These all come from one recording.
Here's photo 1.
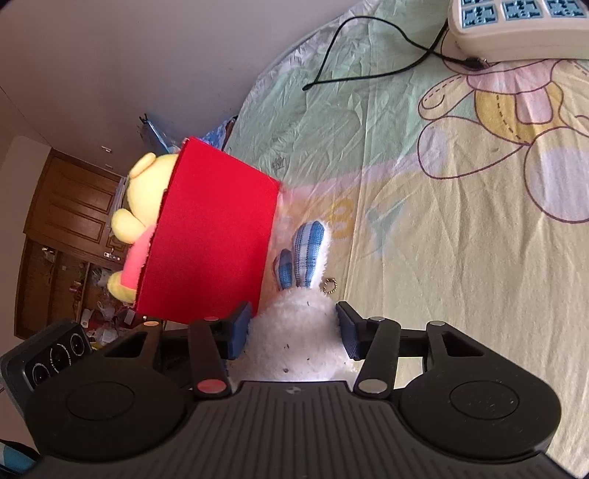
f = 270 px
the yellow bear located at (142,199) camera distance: 9.7 in
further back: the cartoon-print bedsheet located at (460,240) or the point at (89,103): The point at (89,103)
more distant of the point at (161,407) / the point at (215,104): The point at (215,104)
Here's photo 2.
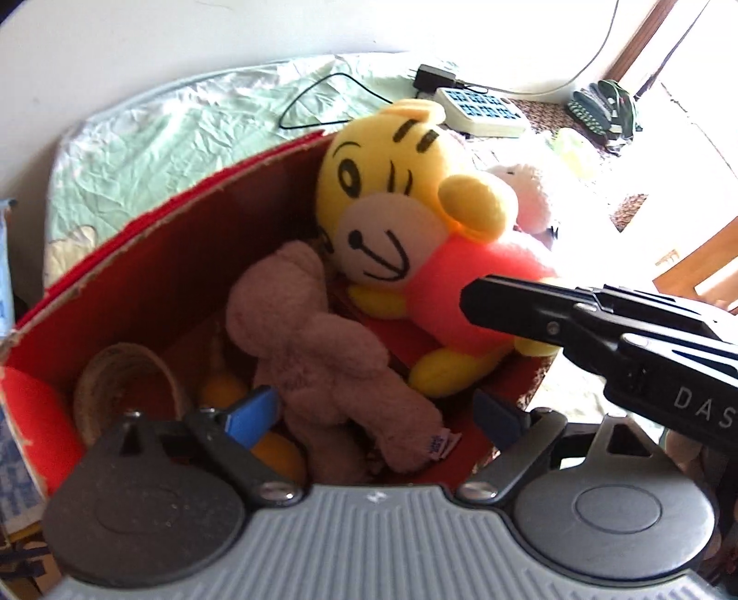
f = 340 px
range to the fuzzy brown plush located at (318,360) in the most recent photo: 7.3 in
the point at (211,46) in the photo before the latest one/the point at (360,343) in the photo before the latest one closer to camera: The point at (360,343) in the photo before the latest one
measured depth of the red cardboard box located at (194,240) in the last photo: 6.8 in
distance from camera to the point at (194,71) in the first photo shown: 25.7 in
